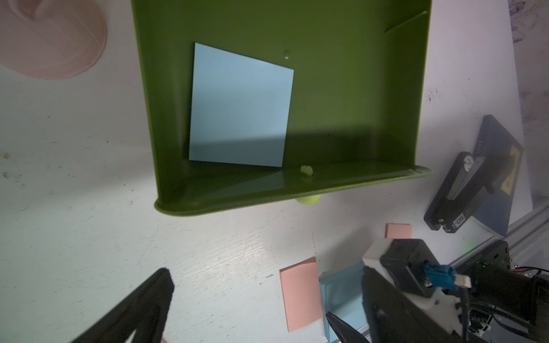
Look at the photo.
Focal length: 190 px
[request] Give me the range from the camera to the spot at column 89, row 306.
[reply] approx. 18.0 cm
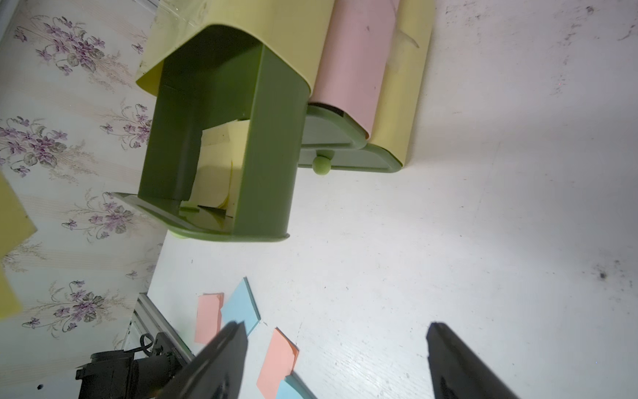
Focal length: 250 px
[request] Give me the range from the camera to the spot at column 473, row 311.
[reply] approx. 20.9 cm
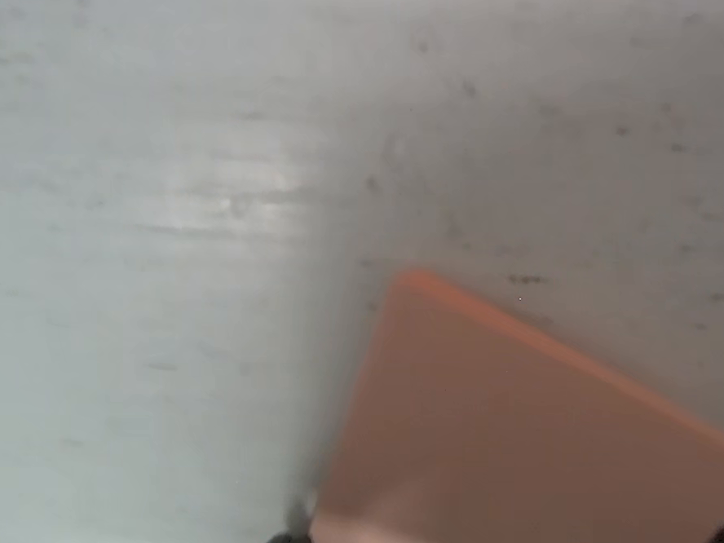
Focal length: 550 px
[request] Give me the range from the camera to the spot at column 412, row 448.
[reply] approx. 8.1 cm
